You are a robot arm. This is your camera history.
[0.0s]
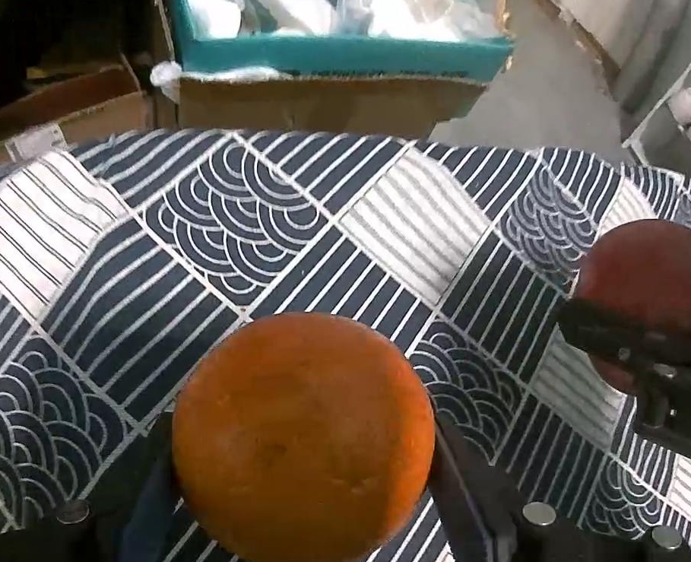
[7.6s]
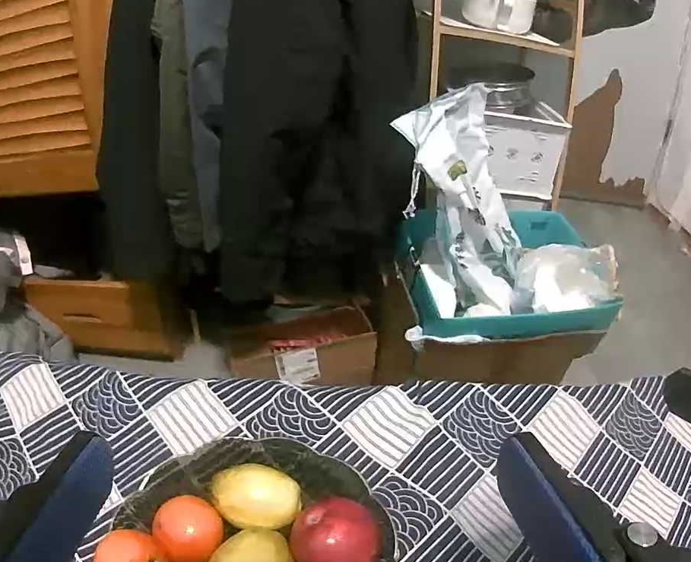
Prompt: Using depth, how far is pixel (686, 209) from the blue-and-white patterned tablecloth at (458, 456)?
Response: 184.9 cm

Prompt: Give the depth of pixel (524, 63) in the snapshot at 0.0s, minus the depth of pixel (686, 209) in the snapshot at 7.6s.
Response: -40.6 cm

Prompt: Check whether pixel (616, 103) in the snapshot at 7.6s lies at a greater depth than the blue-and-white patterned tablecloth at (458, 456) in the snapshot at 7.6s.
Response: yes

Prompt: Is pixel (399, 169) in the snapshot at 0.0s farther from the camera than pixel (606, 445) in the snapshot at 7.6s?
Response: no

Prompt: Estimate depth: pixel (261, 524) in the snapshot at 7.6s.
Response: 34.4 cm

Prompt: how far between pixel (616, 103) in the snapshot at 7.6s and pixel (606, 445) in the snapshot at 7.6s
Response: 161.4 cm

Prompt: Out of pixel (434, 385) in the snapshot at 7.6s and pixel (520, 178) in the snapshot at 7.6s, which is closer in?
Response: pixel (434, 385) in the snapshot at 7.6s

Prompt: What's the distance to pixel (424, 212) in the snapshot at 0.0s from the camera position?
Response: 26.8 cm

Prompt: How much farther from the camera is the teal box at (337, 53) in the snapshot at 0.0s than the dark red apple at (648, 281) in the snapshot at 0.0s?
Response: 23.8 cm

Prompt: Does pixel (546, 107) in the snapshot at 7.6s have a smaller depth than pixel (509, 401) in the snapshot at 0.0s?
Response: no

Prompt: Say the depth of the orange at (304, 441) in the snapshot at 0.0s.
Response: 8.3 cm

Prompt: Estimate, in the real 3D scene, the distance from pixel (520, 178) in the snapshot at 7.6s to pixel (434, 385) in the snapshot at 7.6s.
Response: 54.9 cm

